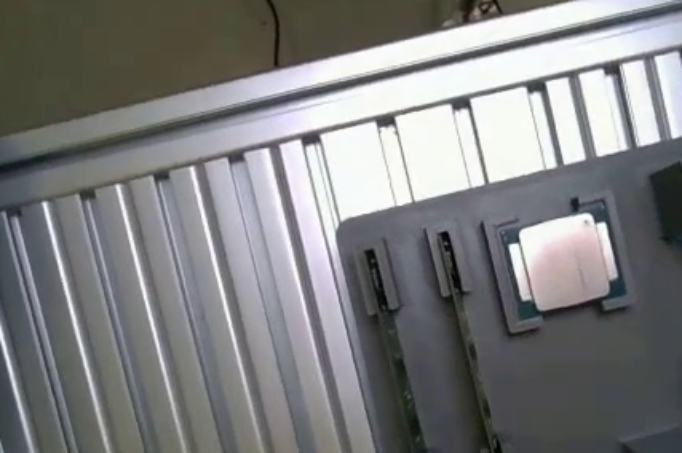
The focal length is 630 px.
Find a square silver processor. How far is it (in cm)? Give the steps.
Position in the image: (566, 259)
Edges: (554, 221), (573, 305)
Size in the image = sqrt((573 - 554)^2 + (305 - 221)^2) = 86 px
Actual size: about 4.2 cm
Distance = focal length * actual size / size in the image = 630 * 4.2 / 86 = 30.8 cm
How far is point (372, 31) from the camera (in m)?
1.167
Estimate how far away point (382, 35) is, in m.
1.168
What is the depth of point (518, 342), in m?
0.320
